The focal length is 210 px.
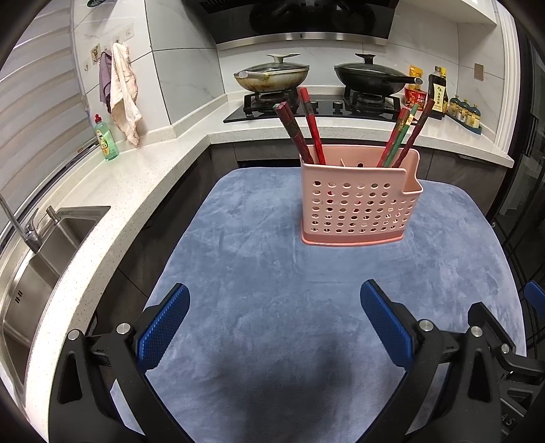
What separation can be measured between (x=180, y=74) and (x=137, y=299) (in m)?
0.796

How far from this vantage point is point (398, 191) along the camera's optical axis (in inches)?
9.69

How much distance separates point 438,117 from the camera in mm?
672

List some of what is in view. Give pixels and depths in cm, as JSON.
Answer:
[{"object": "pink perforated plastic utensil basket", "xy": [359, 204], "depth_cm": 26.6}, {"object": "red-and-green chopstick", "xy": [400, 137], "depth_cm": 23.7}, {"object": "white speckled kitchen counter", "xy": [143, 181], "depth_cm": 45.6}, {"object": "table", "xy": [259, 273], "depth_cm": 30.4}]

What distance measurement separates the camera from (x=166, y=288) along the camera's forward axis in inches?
11.57

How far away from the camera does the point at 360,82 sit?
616mm

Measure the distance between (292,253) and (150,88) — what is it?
28.52 inches

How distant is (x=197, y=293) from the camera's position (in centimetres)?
28.5

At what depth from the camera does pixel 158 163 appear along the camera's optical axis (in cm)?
52.6

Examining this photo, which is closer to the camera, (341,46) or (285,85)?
(285,85)

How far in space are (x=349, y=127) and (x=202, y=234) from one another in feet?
1.677

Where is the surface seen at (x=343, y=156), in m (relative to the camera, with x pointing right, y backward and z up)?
(0.102, -0.283, 0.094)

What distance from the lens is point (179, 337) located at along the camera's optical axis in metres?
0.234

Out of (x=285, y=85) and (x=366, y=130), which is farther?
(x=285, y=85)

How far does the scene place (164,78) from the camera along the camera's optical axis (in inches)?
21.07

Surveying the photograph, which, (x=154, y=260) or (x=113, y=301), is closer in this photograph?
(x=113, y=301)

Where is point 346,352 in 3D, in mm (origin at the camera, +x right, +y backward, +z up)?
(88, -205, -158)

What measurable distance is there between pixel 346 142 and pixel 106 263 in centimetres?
69.7
